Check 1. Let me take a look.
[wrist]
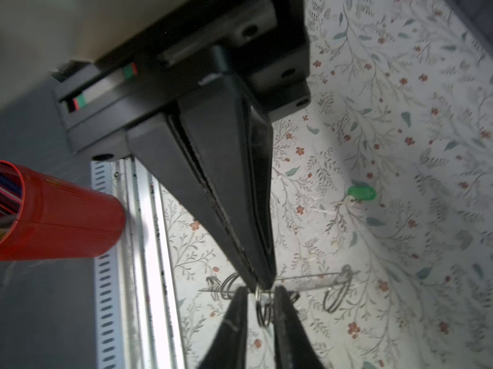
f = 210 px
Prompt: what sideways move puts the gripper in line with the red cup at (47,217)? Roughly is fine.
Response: Left by 26 centimeters.

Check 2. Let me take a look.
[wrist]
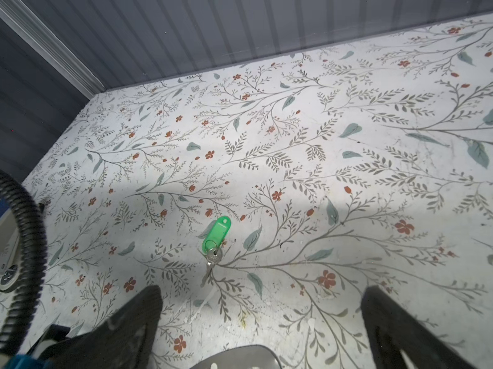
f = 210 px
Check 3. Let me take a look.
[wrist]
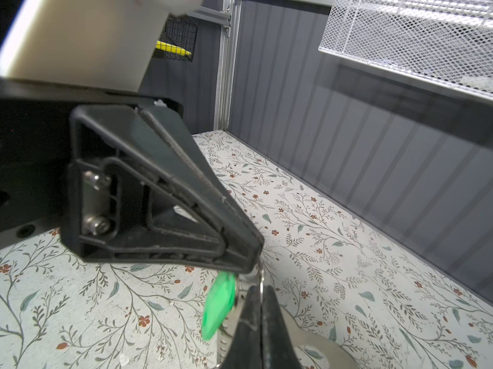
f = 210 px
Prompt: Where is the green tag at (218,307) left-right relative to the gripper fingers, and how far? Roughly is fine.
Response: Left by 2 centimeters.

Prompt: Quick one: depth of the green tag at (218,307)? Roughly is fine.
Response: 9 centimeters.

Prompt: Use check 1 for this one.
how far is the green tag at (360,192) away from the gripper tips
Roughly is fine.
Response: 32 centimeters.

